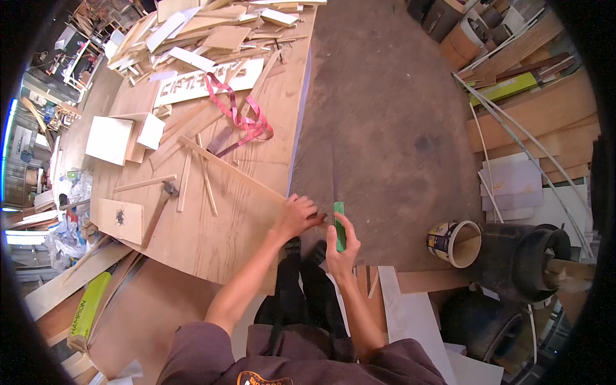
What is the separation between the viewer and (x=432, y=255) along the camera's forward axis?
1.259 m

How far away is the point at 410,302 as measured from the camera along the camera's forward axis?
3.259 ft

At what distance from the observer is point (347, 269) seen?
0.389 m

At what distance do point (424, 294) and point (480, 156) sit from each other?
1.365 meters

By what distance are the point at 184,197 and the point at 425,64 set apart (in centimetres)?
227.4

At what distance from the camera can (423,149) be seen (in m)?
1.457

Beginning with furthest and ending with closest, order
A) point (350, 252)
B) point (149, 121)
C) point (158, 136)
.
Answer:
point (158, 136)
point (149, 121)
point (350, 252)

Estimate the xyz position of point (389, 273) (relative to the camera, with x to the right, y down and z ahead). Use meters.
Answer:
(0.586, 0.615, 1.192)

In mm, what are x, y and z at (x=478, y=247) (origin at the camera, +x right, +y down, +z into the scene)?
(1205, 433, 925)

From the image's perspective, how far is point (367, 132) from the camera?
146.8cm

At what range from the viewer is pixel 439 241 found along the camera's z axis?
42.92 inches

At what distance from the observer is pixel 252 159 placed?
0.624 metres

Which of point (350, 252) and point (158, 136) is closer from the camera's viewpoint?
point (350, 252)

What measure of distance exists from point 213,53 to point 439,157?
1.788 metres

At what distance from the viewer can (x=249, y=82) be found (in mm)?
619

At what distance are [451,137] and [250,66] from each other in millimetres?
1748

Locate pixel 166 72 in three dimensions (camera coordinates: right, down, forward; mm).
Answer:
(-677, -547, 659)

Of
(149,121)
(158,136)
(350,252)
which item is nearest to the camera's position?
(350,252)

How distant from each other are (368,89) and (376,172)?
0.709 meters

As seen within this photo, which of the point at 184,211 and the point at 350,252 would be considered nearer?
the point at 350,252

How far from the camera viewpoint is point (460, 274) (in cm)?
104.5

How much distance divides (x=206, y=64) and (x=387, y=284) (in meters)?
1.578
